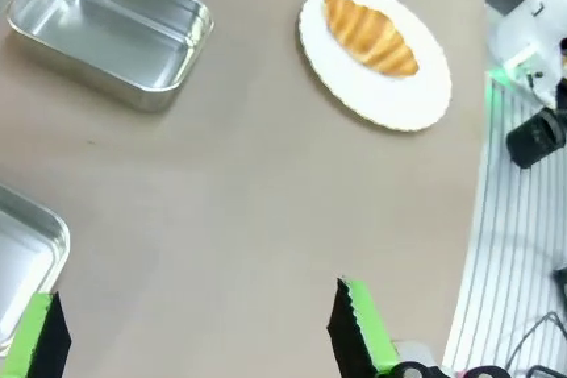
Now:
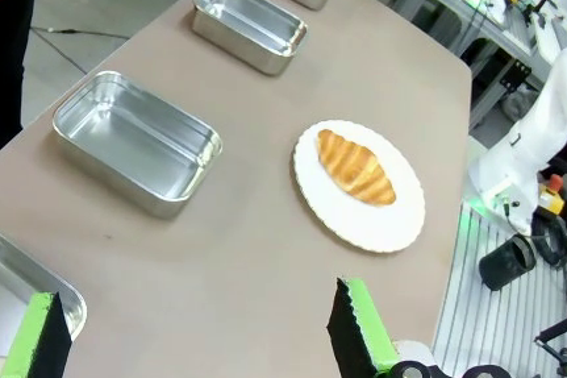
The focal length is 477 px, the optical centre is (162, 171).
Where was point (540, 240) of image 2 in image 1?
[565, 114]
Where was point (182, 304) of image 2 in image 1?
[186, 211]
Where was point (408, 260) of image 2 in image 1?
[437, 138]
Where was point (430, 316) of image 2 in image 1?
[467, 202]
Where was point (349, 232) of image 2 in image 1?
[370, 110]
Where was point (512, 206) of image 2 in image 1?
[535, 77]
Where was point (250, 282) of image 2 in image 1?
[263, 176]
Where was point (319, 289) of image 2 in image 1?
[342, 177]
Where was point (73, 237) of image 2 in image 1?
[50, 148]
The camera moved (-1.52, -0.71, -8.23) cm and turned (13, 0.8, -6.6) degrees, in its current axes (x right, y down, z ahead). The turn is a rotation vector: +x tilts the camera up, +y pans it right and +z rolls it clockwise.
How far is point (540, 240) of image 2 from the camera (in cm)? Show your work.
Same point in image 1: (565, 114)
Lens distortion: too large to triangulate
Depth by eye ≈ 89.1 cm
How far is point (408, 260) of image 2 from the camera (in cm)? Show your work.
Same point in image 1: (437, 138)
Lens distortion: too large to triangulate
Depth by eye ≈ 60.4 cm
